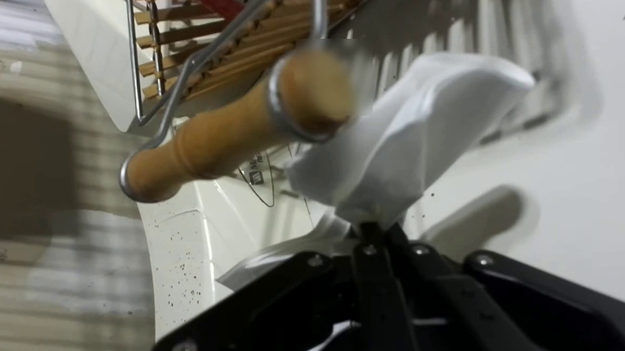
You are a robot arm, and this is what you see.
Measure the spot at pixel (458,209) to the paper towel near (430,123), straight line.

That's roughly 8.7 cm.

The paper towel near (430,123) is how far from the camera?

It's roughly 12.7 cm from the lens.

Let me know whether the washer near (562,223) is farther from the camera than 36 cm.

No

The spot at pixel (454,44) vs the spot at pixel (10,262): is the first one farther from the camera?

No

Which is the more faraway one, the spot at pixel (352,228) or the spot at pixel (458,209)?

That would be the spot at pixel (458,209).

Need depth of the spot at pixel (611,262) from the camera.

Its depth is about 15.2 cm.

